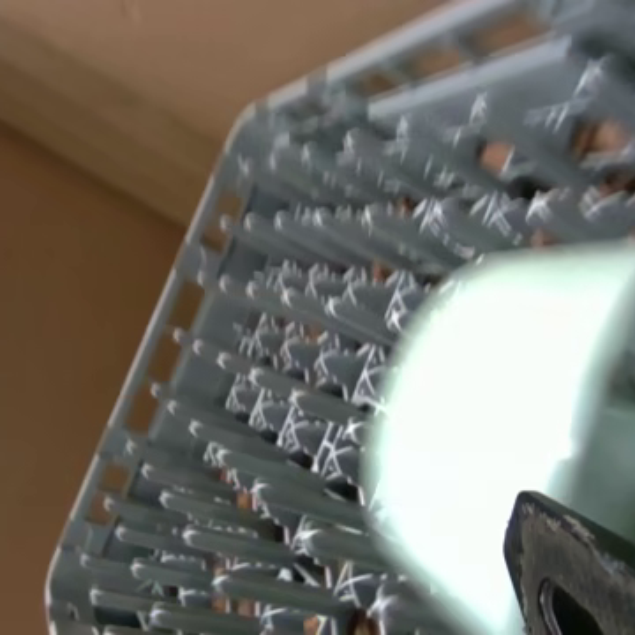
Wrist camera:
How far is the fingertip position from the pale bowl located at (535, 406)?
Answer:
3.4 inches.
